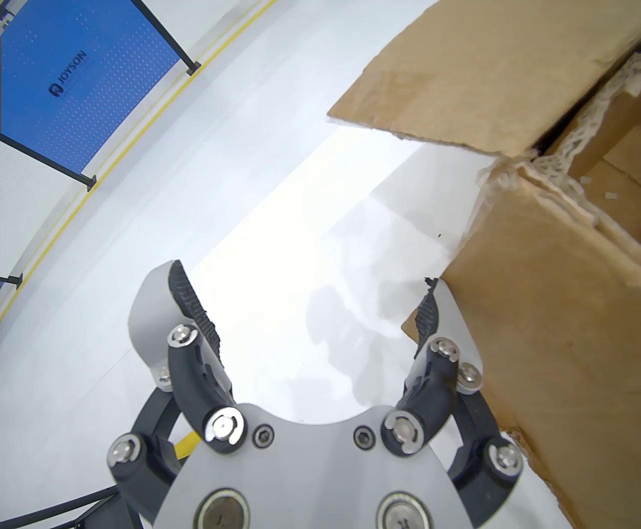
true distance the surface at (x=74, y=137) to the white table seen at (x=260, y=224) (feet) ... 8.7
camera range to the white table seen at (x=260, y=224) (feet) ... 1.0
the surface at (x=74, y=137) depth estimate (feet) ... 6.0
